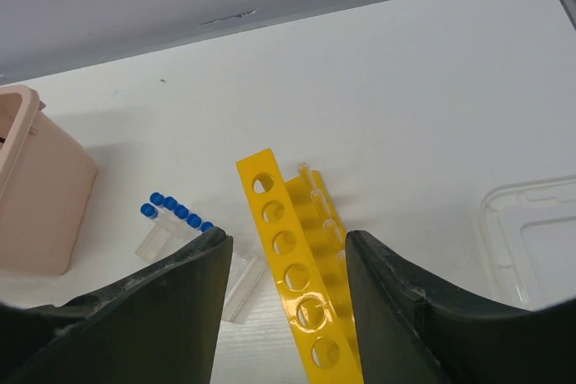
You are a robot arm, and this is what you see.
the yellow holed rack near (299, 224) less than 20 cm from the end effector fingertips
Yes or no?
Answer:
yes
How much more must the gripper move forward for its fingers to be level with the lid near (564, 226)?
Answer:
roughly 11.8 cm
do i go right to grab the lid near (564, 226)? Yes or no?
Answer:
yes
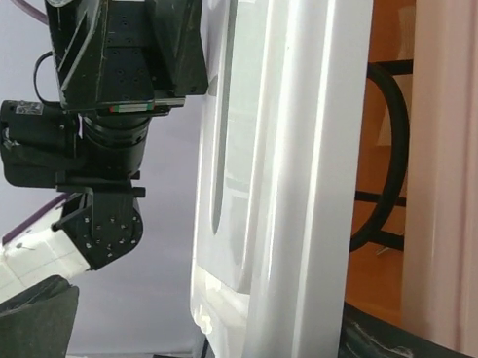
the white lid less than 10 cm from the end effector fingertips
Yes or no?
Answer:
yes
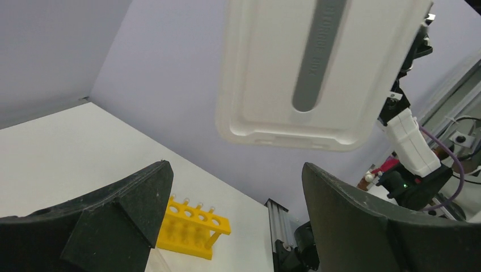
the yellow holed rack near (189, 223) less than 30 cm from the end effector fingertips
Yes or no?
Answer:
no
